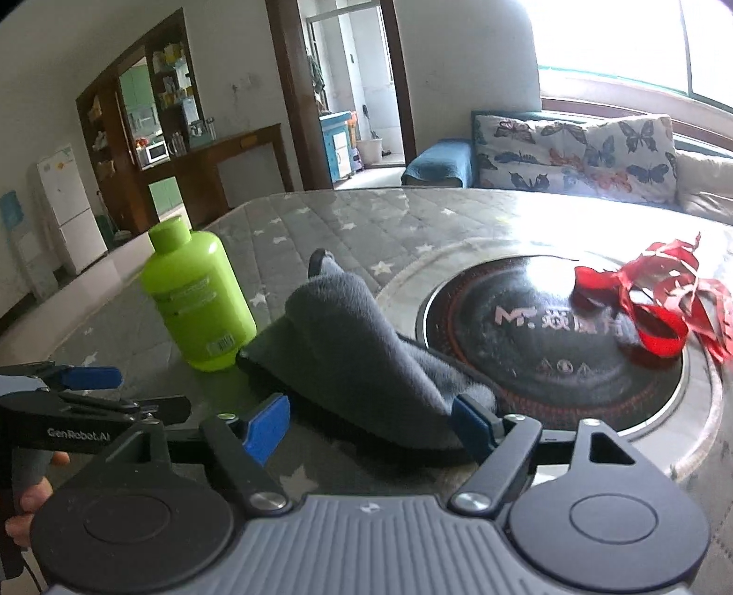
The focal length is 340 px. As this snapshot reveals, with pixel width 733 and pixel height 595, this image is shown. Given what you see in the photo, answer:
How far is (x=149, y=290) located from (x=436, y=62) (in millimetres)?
1982

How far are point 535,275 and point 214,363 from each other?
0.969 feet

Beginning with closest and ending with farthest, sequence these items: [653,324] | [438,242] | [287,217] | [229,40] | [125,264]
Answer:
1. [653,324]
2. [438,242]
3. [287,217]
4. [229,40]
5. [125,264]

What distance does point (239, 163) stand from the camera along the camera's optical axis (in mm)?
2388

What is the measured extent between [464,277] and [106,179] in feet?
14.710

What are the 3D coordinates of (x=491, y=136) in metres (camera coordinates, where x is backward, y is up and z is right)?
(-1.518, 0.804, 0.616)

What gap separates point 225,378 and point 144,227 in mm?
4001

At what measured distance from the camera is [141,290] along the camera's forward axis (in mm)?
427

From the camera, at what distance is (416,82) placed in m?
1.710

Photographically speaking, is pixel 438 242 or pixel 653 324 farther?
pixel 438 242

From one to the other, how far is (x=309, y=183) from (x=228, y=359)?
2.306 meters

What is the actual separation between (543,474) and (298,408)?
154 mm

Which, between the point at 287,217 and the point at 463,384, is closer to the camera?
the point at 463,384

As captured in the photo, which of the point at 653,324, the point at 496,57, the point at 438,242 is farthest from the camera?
the point at 496,57

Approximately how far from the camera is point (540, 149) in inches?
55.77

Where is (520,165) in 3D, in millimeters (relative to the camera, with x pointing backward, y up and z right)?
(-1452, 631, 723)

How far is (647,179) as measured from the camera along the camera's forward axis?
120.9 centimetres

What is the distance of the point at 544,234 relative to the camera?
37.4 centimetres

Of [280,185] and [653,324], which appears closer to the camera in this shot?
[653,324]

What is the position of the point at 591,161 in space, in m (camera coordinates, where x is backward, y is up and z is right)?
(-1.330, 0.671, 1.079)

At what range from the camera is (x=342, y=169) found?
3.232m

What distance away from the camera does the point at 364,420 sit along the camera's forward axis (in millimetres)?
177

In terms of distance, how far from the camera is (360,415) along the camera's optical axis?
179 mm
